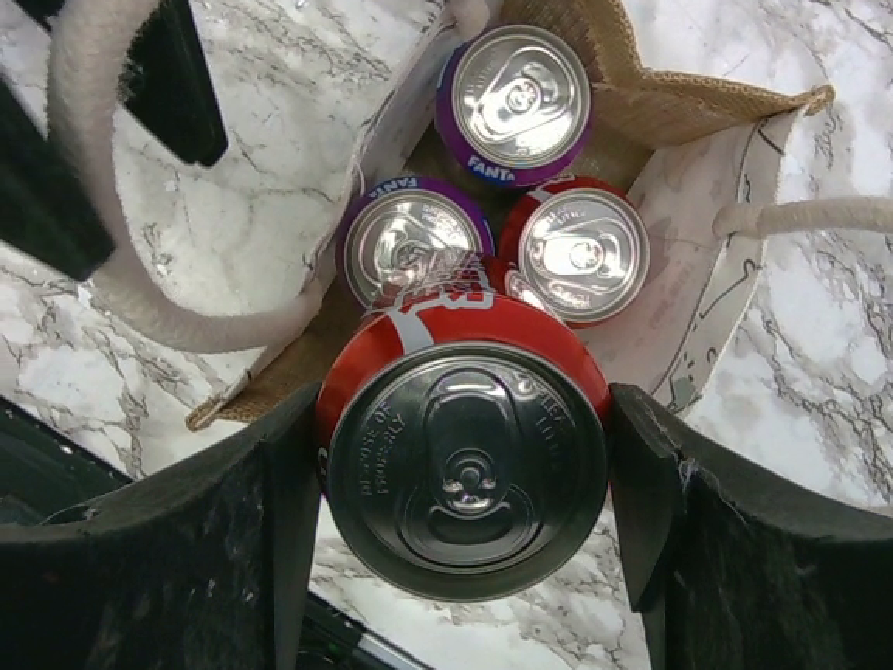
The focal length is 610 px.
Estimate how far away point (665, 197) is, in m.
0.29
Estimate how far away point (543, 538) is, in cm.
12.0
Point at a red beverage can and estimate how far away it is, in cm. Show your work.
Location: (462, 404)
Edges: (360, 329), (570, 557)
Size in pixels = sqrt((570 - 360)**2 + (557 - 329)**2) = 310 px
True size ~ 6.2 cm
Depth = focal length * true size / size in pixels = 610 * 6.2 / 310 = 12.2 cm
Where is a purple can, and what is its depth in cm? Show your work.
Location: (515, 96)
Edges: (513, 25), (513, 185)
Size in pixels = 185 - 25 = 160 px
True size ~ 6.0 cm
Depth = focal length * true size / size in pixels = 610 * 6.0 / 160 = 22.9 cm
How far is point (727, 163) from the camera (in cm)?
24.6
